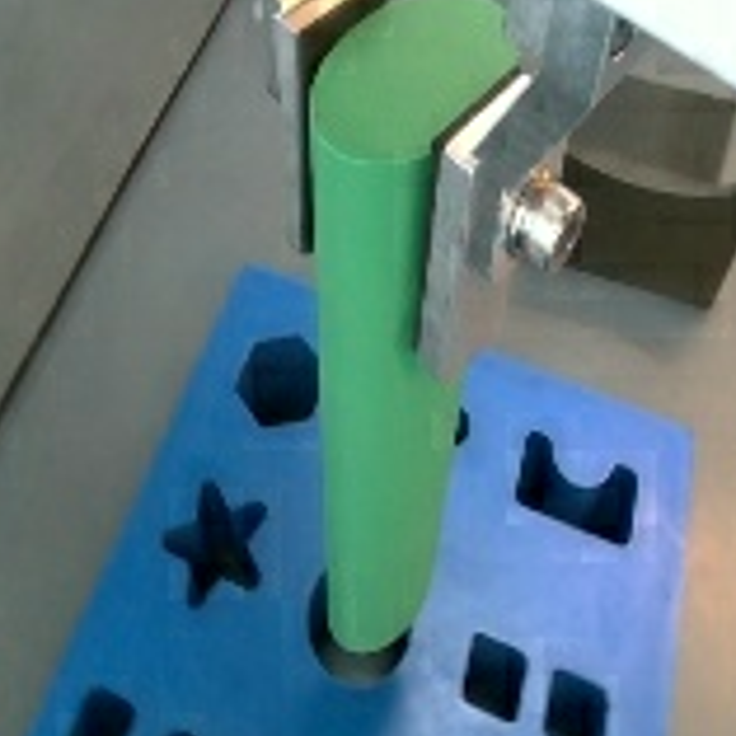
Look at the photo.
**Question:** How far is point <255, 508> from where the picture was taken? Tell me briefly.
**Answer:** Point <255, 508> sits 322 millimeters from the camera.

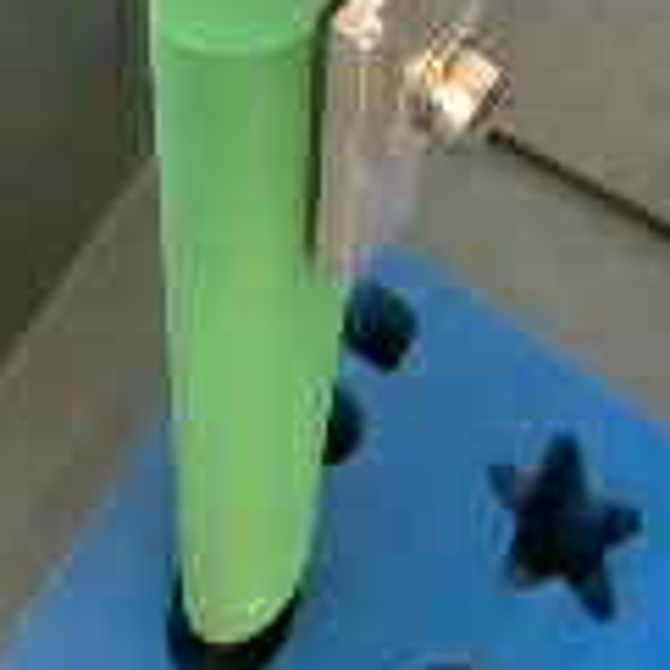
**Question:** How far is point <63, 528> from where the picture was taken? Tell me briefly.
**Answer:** Point <63, 528> sits 290 millimeters from the camera.

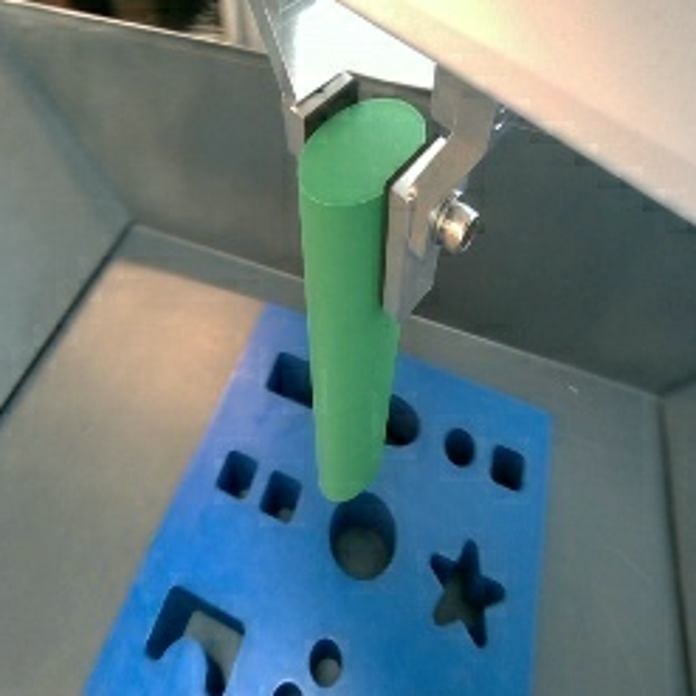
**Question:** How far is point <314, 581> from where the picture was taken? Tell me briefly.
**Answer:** Point <314, 581> sits 265 millimeters from the camera.

